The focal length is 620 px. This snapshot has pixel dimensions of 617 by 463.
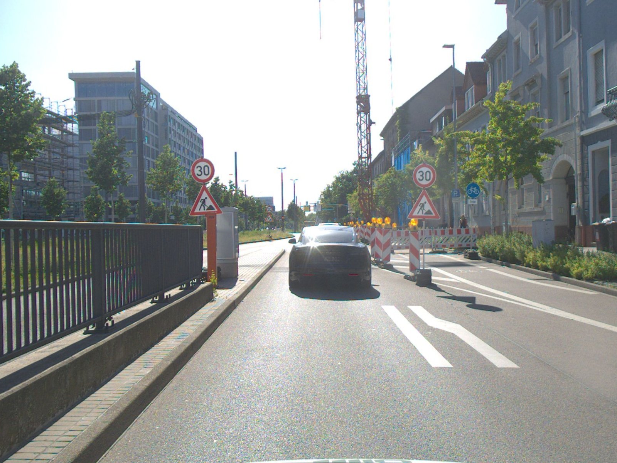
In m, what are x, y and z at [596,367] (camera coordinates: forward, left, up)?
(6.83, -3.21, -1.44)

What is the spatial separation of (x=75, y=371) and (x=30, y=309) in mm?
609

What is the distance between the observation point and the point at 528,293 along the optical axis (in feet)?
44.7

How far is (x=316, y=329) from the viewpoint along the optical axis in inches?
365

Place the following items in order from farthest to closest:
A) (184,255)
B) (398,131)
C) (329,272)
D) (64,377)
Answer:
(398,131) → (329,272) → (184,255) → (64,377)

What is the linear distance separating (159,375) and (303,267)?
8289mm

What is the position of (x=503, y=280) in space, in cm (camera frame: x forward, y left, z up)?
(1634, -517, -124)

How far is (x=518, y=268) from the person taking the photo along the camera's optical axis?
784 inches

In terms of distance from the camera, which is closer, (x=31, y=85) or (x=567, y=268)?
(x=567, y=268)

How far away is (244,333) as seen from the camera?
881 centimetres

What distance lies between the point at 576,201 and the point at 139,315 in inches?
922

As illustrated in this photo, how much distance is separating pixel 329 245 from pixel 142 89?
23.0 metres

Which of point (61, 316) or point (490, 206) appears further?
point (490, 206)

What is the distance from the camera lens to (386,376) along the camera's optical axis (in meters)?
6.50

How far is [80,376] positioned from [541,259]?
1658 cm

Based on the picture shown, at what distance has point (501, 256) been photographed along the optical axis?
889 inches

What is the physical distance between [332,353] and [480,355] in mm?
1809

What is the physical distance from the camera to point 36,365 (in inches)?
181

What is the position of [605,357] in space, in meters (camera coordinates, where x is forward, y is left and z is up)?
(7.31, -3.53, -1.43)

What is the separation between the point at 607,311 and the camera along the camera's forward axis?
1118cm

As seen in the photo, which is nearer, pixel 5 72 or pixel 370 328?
pixel 370 328

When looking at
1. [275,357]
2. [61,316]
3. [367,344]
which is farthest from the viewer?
[367,344]

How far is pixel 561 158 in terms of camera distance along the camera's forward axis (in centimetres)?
2811
